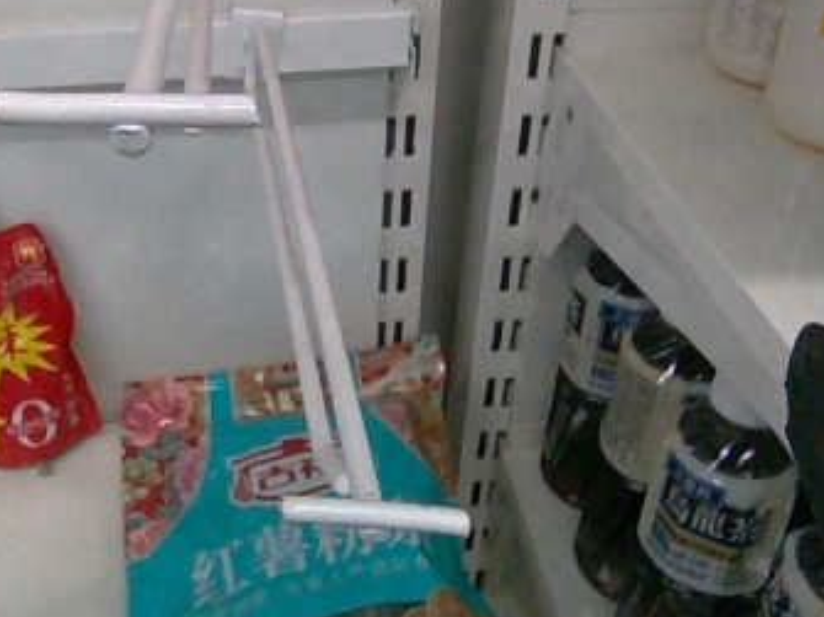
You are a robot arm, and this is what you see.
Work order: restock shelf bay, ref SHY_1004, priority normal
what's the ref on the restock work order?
SHY_1004

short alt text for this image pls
Packets and bottled drinks on white shelving

Exercise: find the lateral displacement from the fingertips to the teal noodle packet at pixel [264, 539].
My estimate is 2 cm to the left.

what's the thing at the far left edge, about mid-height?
a red packet with a yellow starburst

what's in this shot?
White store shelving with a teal floral packet and a red packet on the left, a white wire hook in front, and dark-drink bottles on a shelf to the right.

how far ahead along the gripper direction is the teal noodle packet at pixel [264, 539]
The teal noodle packet at pixel [264, 539]: 26 cm.

